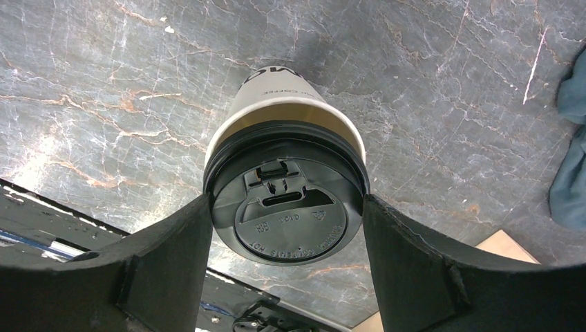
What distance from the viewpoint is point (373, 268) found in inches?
5.07

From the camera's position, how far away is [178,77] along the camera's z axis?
238 millimetres

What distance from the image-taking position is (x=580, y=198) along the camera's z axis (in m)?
0.331

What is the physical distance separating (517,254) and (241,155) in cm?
40.3

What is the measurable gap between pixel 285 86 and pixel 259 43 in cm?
7.7

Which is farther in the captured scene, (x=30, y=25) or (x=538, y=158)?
(x=538, y=158)

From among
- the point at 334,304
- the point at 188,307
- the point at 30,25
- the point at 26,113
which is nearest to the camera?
the point at 188,307

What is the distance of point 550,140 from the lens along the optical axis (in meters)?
0.315

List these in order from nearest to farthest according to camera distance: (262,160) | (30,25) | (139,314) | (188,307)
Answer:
(139,314)
(188,307)
(262,160)
(30,25)

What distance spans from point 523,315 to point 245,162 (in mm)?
104

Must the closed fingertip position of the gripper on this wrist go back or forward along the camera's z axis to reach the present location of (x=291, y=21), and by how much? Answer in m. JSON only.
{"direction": "forward", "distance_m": 0.075}

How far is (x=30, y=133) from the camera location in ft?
0.820

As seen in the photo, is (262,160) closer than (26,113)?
Yes

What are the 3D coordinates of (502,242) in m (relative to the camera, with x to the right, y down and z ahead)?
(0.275, 0.098, 0.385)

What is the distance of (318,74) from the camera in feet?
0.817

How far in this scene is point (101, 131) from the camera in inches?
10.08

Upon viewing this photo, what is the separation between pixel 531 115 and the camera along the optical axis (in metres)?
0.295

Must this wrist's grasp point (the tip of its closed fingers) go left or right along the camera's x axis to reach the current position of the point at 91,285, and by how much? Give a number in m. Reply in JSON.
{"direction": "left", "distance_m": 0.036}

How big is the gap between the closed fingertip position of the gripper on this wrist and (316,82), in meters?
0.138

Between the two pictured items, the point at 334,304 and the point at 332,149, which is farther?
the point at 334,304

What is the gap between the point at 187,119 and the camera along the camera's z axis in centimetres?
25.8

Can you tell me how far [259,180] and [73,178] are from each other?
0.782ft

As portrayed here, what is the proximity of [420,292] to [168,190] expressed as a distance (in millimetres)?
267

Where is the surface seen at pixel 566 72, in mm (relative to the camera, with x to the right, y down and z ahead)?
(252, -87, 272)

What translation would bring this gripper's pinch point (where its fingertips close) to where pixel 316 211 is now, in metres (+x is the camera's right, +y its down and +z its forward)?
(0.014, 0.006, 0.001)

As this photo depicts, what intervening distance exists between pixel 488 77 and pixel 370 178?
0.463ft

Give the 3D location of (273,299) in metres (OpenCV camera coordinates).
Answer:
(-0.026, 0.187, 0.419)
